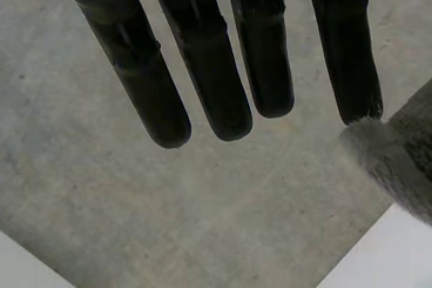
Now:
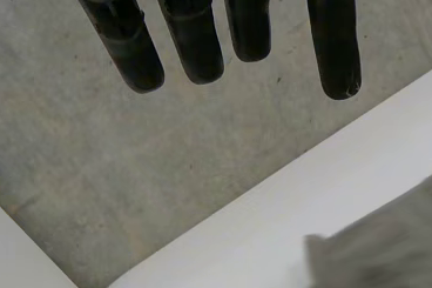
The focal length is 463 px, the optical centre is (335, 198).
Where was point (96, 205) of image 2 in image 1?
[206, 282]
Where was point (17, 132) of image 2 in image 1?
[104, 218]
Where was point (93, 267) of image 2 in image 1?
out of view
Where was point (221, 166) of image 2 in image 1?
[335, 203]
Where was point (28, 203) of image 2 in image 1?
out of view
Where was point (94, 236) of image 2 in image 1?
out of view
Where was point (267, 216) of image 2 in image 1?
[420, 249]
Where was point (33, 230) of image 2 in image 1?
out of view
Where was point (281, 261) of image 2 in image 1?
out of view
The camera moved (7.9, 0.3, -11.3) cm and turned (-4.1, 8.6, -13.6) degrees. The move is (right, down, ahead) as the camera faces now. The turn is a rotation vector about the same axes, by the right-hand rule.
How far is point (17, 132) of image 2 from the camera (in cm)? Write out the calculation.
Match in image 1: (104, 218)
Lens distortion: too large to triangulate
Depth by eye ≈ 52.4 cm
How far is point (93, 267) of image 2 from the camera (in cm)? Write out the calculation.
Match in image 1: out of view, so can't triangulate
Depth by eye ≈ 58.7 cm
